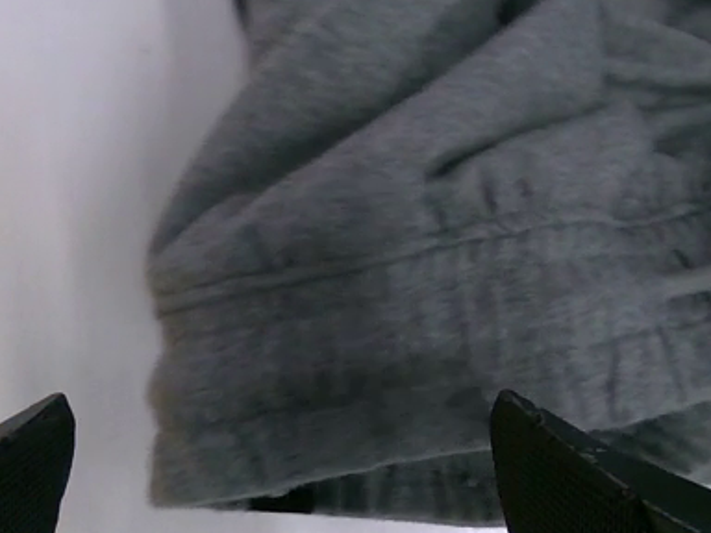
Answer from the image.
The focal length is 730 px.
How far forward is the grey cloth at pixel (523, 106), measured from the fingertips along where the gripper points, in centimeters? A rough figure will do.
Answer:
9
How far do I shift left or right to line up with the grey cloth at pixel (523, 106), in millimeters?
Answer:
right by 67
